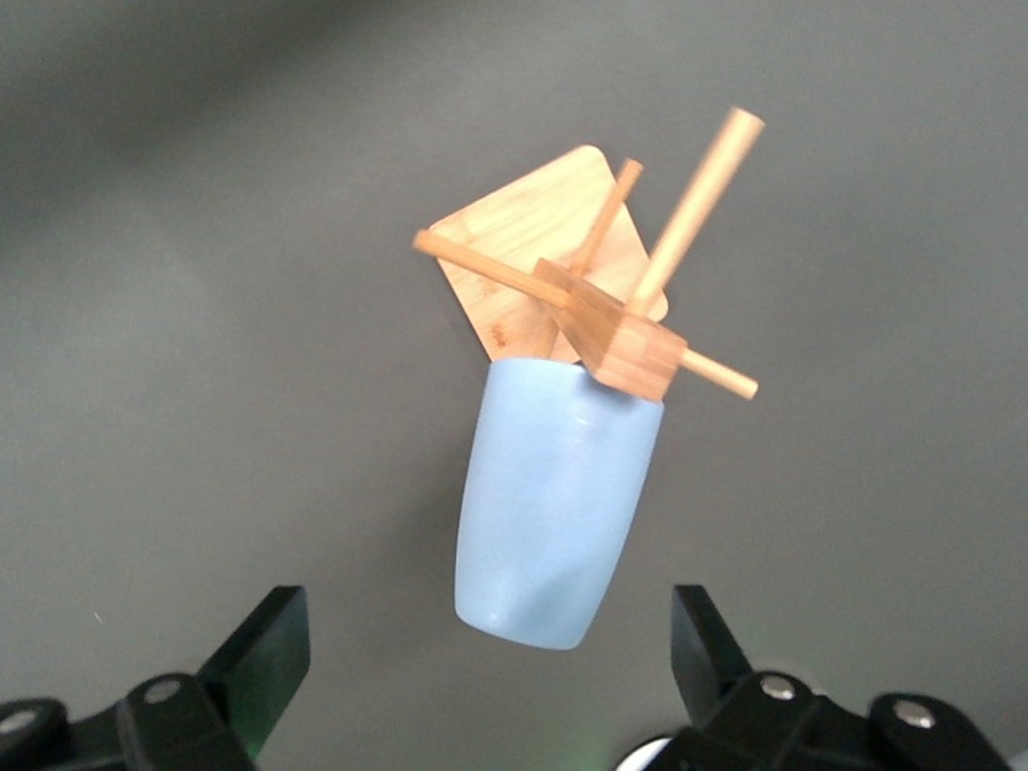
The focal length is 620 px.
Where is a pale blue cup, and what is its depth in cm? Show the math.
Position in the image: (562, 450)
Endpoints: (513, 639), (581, 368)
Span in pixels = sqrt((581 - 513)^2 + (639 - 368)^2) = 279 px
Physical span: about 11.4 cm
Distance = focal length * physical span / span in pixels = 620 * 11.4 / 279 = 25.3 cm
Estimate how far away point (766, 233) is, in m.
0.549
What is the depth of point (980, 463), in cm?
61.8
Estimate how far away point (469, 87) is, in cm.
50.6
